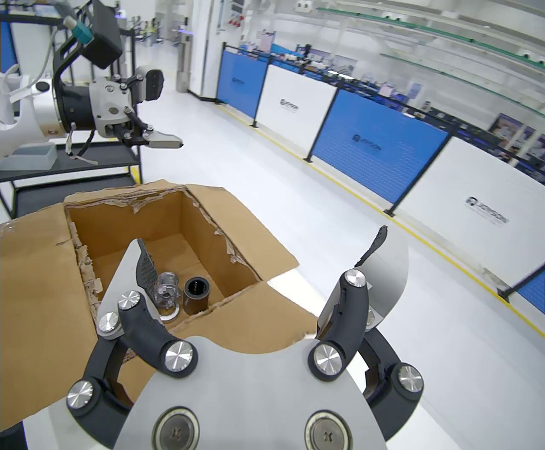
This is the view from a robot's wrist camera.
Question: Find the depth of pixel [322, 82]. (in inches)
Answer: The camera is 110.6 inches from pixel [322, 82].

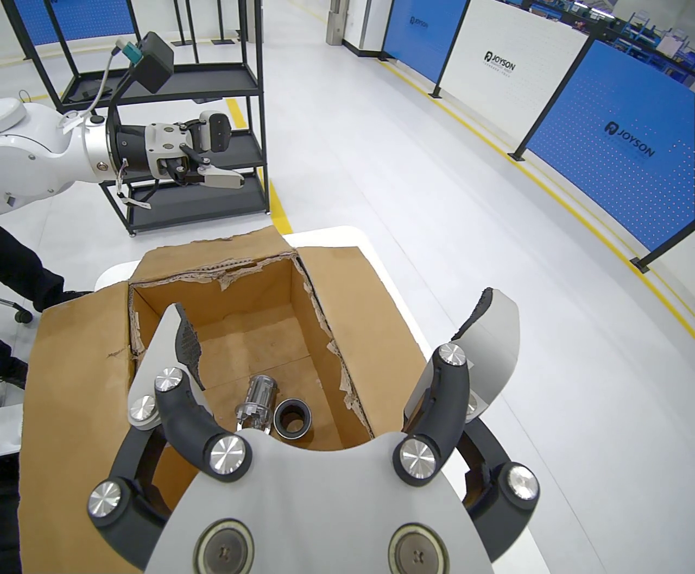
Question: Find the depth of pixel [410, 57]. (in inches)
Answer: The camera is 130.7 inches from pixel [410, 57].

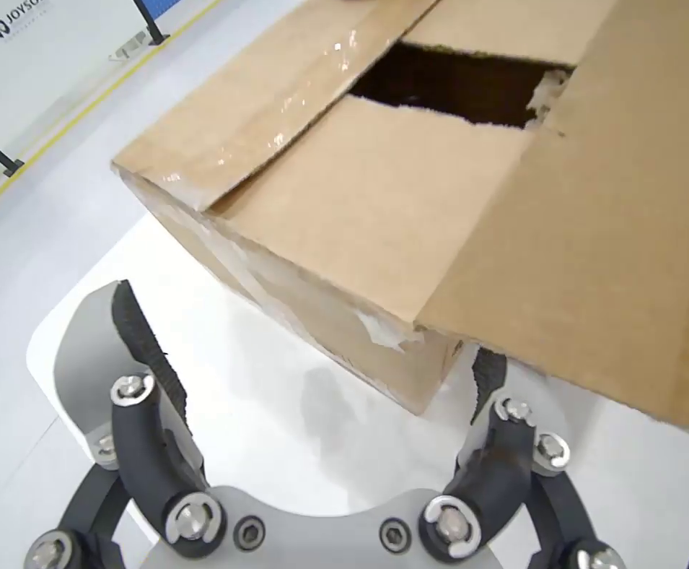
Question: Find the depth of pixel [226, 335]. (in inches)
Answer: The camera is 12.6 inches from pixel [226, 335].

